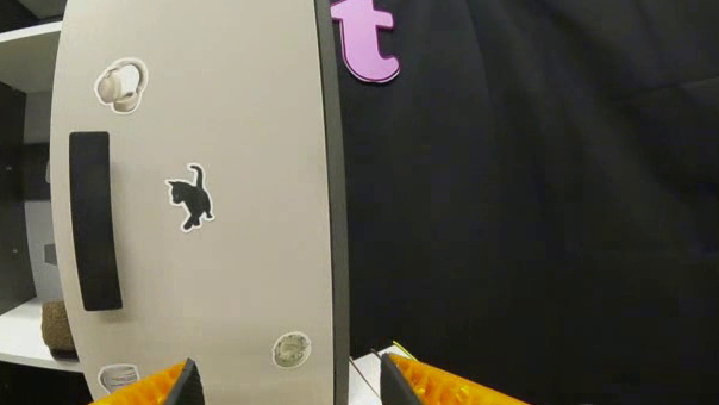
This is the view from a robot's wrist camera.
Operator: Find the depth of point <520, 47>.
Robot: approximately 104.9 cm
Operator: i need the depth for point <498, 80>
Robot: approximately 110.4 cm
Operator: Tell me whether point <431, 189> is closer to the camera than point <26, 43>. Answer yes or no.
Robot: no
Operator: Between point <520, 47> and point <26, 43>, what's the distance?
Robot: approximately 125.6 cm
